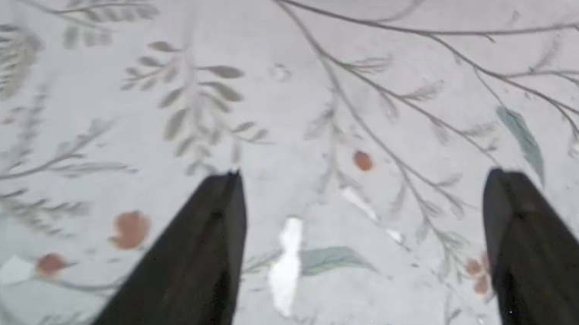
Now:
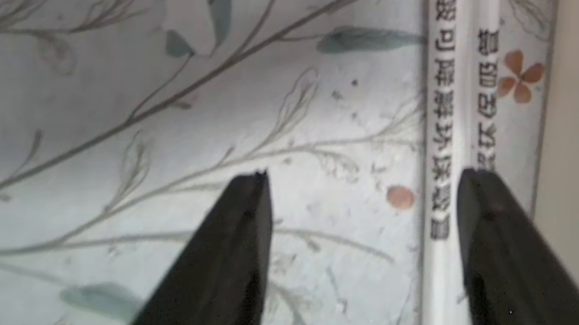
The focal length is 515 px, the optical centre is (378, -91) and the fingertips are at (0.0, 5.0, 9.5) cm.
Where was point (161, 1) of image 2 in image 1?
out of view
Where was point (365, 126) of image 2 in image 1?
out of view
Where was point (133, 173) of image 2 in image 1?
[547, 56]
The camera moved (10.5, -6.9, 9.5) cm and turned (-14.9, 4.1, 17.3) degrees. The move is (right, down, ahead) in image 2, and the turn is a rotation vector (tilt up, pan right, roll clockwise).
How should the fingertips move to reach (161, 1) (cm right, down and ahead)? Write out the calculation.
Same point in image 1: out of view, so can't triangulate
Depth by eye: about 10.4 cm
Right of the camera: about -4.4 cm
Down from the camera: about 1.7 cm
From the fingertips = (right, down, depth) - fingertips = (-4.4, 1.7, 10.4) - (0.0, 5.0, 9.5) = (-4.4, -3.3, 0.9) cm
Between the fingers? no
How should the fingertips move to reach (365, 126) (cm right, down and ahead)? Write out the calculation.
Same point in image 1: out of view, so can't triangulate
Depth by eye: about 11.9 cm
Right of the camera: about -0.3 cm
Down from the camera: about 4.7 cm
From the fingertips = (right, down, depth) - fingertips = (-0.3, 4.7, 11.9) - (0.0, 5.0, 9.5) = (-0.3, -0.3, 2.4) cm
Between the fingers? no
